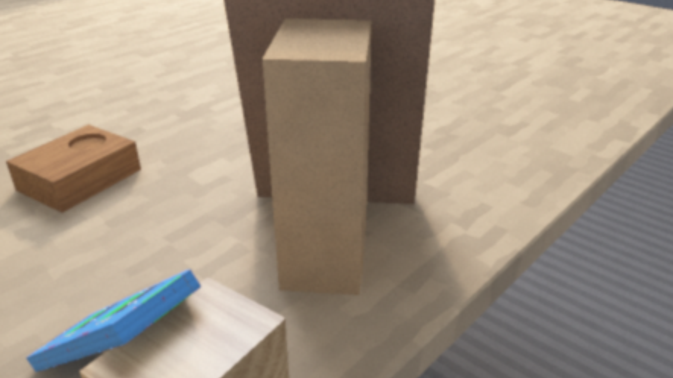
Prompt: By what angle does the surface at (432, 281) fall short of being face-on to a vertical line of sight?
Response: about 0 degrees

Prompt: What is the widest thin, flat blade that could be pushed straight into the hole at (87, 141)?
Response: about 3.4 cm

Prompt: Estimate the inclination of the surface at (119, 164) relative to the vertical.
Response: about 0 degrees

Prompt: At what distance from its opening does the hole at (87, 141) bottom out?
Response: about 0.5 cm

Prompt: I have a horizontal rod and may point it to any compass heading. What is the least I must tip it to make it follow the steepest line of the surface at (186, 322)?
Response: about 0 degrees

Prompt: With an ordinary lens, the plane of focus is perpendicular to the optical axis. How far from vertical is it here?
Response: about 32 degrees

